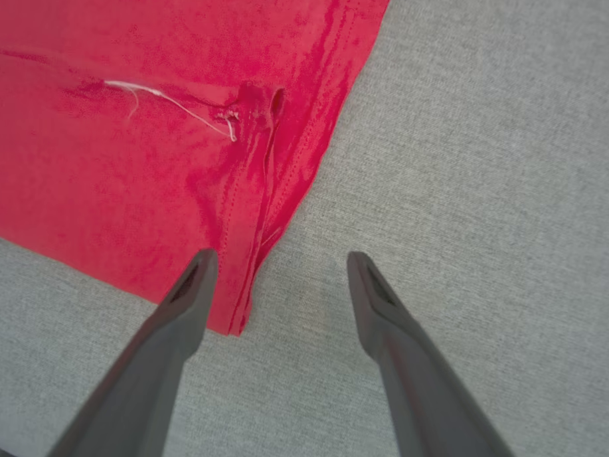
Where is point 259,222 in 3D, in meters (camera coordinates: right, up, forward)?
(-0.022, 0.003, 0.153)

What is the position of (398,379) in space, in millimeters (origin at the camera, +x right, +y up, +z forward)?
(20, -32, 71)

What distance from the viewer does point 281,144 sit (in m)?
0.153

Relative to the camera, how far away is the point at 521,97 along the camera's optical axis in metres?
0.165

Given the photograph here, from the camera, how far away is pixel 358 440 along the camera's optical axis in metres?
0.166

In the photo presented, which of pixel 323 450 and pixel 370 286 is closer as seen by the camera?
pixel 370 286

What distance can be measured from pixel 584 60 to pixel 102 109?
0.239 metres

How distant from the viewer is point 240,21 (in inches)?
6.10

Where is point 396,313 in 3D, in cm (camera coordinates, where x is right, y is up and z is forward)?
(2.2, -2.1, 8.3)

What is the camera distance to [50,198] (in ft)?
0.499

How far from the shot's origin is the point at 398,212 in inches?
6.32

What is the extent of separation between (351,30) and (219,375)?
180mm

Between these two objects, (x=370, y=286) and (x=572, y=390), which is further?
(x=572, y=390)

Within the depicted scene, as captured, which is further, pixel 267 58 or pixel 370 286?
pixel 267 58

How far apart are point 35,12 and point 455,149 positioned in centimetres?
22.4

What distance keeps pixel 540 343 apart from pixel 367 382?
84 mm

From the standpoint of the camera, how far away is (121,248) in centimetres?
15.3

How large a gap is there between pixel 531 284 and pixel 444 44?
12.2 centimetres

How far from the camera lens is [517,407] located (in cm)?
16.6

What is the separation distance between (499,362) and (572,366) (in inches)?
1.41

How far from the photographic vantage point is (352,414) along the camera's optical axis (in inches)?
6.47
